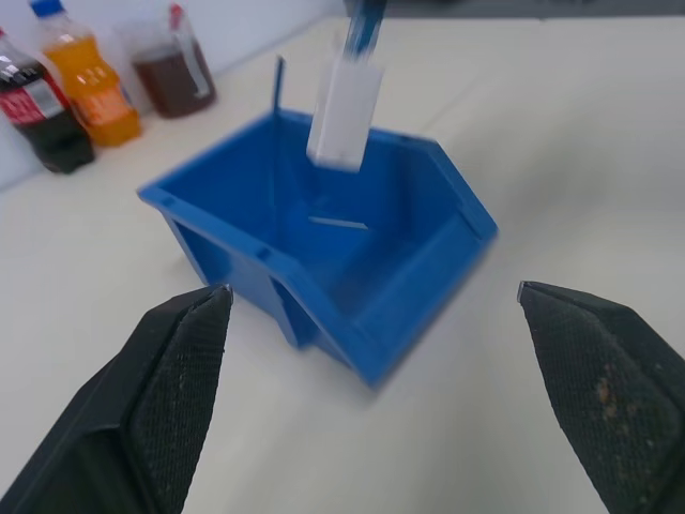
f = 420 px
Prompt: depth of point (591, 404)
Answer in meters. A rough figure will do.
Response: It's about 0.07 meters away.

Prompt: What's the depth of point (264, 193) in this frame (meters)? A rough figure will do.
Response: Maybe 0.32 meters.

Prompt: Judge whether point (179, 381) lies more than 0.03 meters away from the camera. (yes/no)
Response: yes

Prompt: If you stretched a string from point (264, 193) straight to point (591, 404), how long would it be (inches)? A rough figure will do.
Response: roughly 11 inches

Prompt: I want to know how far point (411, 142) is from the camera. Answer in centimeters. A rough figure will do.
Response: Looks like 24 centimeters.

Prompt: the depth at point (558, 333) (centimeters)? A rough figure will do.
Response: 9 centimeters.

